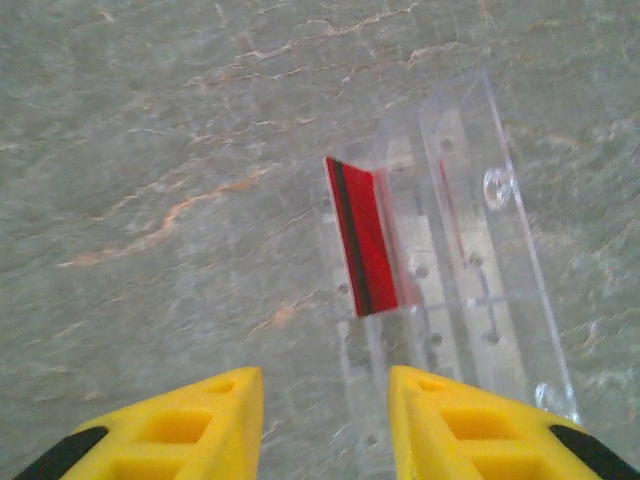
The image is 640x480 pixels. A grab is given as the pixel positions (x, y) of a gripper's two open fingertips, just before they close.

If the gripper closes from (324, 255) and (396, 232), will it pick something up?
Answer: Yes

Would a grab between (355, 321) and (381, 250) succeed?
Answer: No

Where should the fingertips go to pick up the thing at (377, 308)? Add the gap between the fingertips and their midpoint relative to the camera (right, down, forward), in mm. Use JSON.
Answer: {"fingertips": [[327, 245], [392, 232]], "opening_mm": 40, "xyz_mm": [21, 1, 236]}

